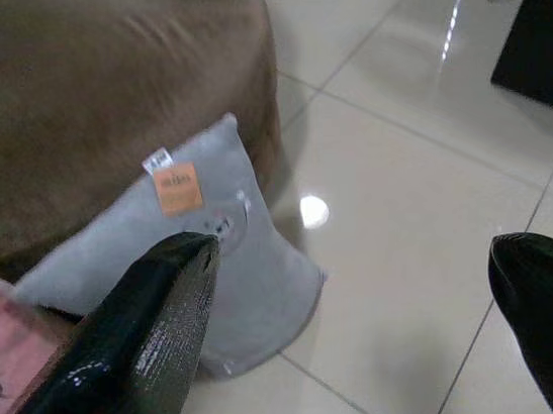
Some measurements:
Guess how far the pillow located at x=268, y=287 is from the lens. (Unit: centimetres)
57.2 centimetres.
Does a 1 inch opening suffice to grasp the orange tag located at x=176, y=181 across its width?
No.
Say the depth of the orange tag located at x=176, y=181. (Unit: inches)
17.1 inches.
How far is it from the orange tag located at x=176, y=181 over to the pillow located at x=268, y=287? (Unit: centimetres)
21.1 centimetres.
